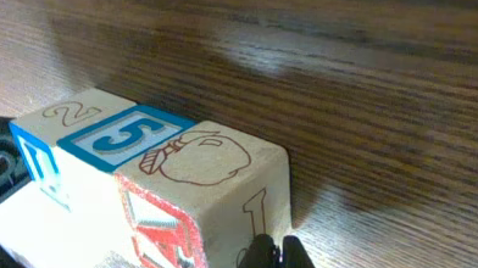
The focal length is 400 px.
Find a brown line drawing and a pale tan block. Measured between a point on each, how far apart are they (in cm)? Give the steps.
Brown line drawing: at (171, 160), depth ≈ 9.7 cm
Pale tan block: at (206, 183), depth ≈ 8.7 cm
Difference in the image plane ≈ 1.1 cm
Depth difference = 9.7 - 8.7 = 1.0 cm
Distance = sqrt(difference in the image plane^2 + depth difference^2) = sqrt(1.1^2 + 1.0^2) = 1.5 cm
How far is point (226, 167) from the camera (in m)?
0.092
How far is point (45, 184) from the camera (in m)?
0.127
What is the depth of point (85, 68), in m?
0.147
